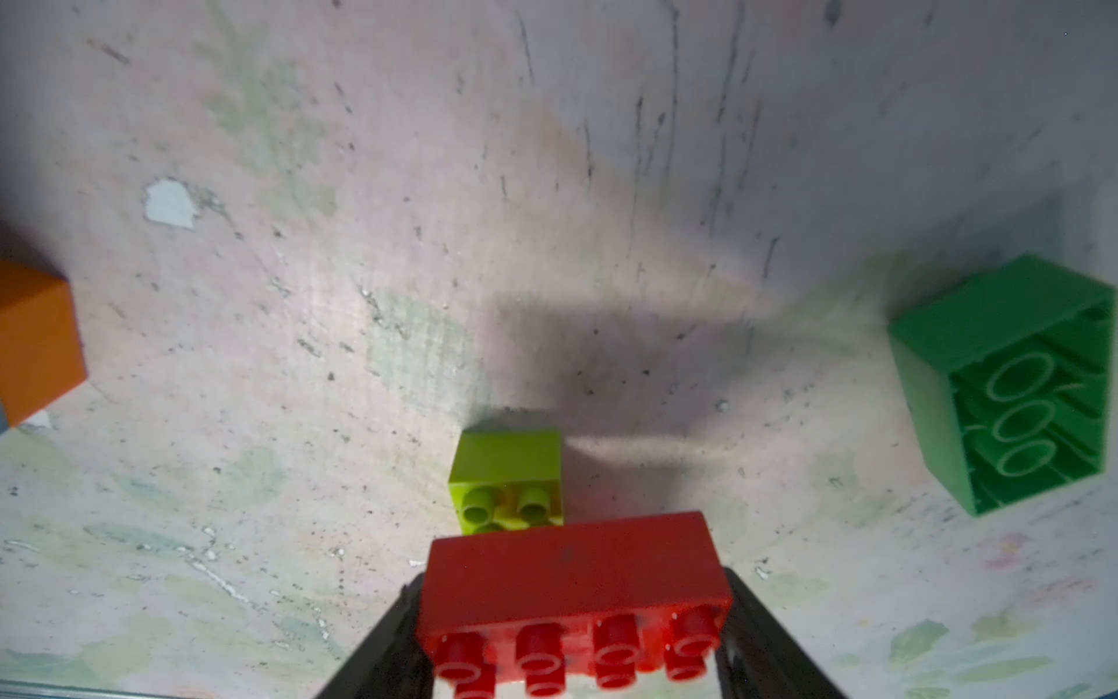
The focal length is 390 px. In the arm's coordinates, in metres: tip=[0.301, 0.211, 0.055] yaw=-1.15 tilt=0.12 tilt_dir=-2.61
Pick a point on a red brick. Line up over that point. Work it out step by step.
Red brick: at (575, 581)
Spot straight below the gripper: (567, 585)
Offset right in the image ≈ 0.001 m
Offset up in the image ≈ 0.017 m
Image right, in the arm's axes = (cos(yaw), sin(yaw)) = (cos(-1.15), sin(-1.15)) = (0.408, -0.913)
Image up, in the arm's axes = (-sin(yaw), cos(yaw)) = (0.913, 0.408)
Move = offset right × image right + offset up × image up = 0.001 × (0.408, -0.913) + 0.017 × (0.913, 0.408) = (0.016, 0.006) m
New position = tip + move = (0.301, 0.211) + (0.016, 0.006) = (0.317, 0.217) m
Distance to move = √(0.016² + 0.006²) = 0.017 m
Already lined up (within 0.02 m)? 0.017 < 0.02, so yes
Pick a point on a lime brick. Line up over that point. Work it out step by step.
Lime brick: at (505, 467)
Spot straight below the gripper: (567, 585)
Offset right in the image ≈ -0.018 m
Offset up in the image ≈ 0.008 m
Image right, in the arm's axes = (cos(yaw), sin(yaw)) = (cos(-1.15), sin(-1.15)) = (0.408, -0.913)
Image up, in the arm's axes = (-sin(yaw), cos(yaw)) = (0.913, 0.408)
Move = offset right × image right + offset up × image up = -0.018 × (0.408, -0.913) + 0.008 × (0.913, 0.408) = (0.000, 0.020) m
New position = tip + move = (0.301, 0.211) + (0.000, 0.020) = (0.301, 0.231) m
Distance to move = √(0.000² + 0.020²) = 0.02000 m
Already lined up (within 0.02 m)? 0.02000 ≥ 0.02, so no
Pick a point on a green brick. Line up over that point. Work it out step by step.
Green brick: at (997, 374)
Spot straight below the gripper: (567, 585)
Offset right in the image ≈ 0.098 m
Offset up in the image ≈ 0.044 m
Image right, in the arm's axes = (cos(yaw), sin(yaw)) = (cos(-1.15), sin(-1.15)) = (0.408, -0.913)
Image up, in the arm's axes = (-sin(yaw), cos(yaw)) = (0.913, 0.408)
Move = offset right × image right + offset up × image up = 0.098 × (0.408, -0.913) + 0.044 × (0.913, 0.408) = (0.080, -0.072) m
New position = tip + move = (0.301, 0.211) + (0.080, -0.072) = (0.381, 0.139) m
Distance to move = √(0.080² + (-0.072)²) = 0.108 m
Already lined up (within 0.02 m)? 0.108 ≥ 0.02, so no
